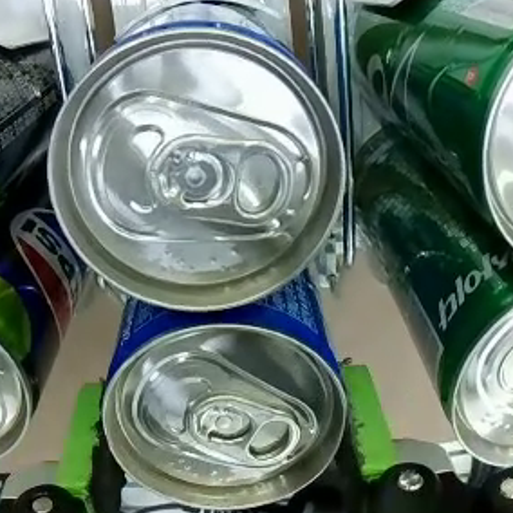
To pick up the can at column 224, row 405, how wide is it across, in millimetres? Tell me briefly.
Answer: The width across the can at column 224, row 405 works out to 46 millimeters.
